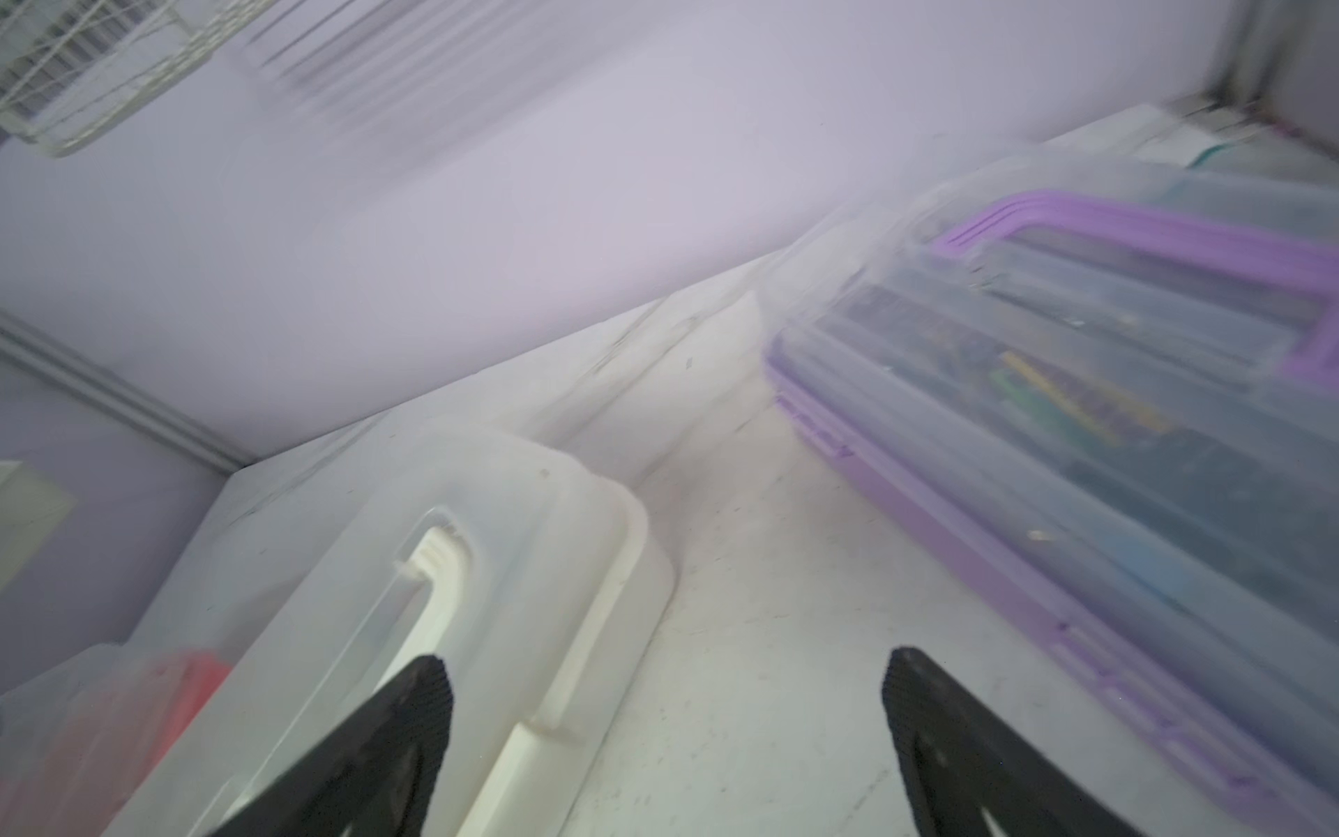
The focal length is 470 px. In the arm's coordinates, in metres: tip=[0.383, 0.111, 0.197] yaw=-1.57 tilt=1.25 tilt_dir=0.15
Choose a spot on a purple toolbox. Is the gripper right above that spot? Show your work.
Purple toolbox: pixel (1086, 433)
Spot straight below the gripper: (822, 796)
Offset right in the picture ≈ 0.120 m
Offset up in the picture ≈ 0.072 m
Picture right, in the arm's axes = (cos(yaw), sin(yaw)) = (cos(-1.57), sin(-1.57)) = (0.001, -1.000)
Picture up, in the arm's axes = (-sin(yaw), cos(yaw)) = (1.000, 0.001)
Move = offset right · picture right + offset up · picture up = 0.120 · (0.001, -1.000) + 0.072 · (1.000, 0.001) = (0.072, -0.120) m
Target = tip + move = (0.383, 0.111) + (0.072, -0.120) = (0.455, -0.009) m
Distance to move = √(0.072² + (-0.120)²) = 0.140 m
Lined up (within 0.02 m)? 0.140 ≥ 0.02, so no
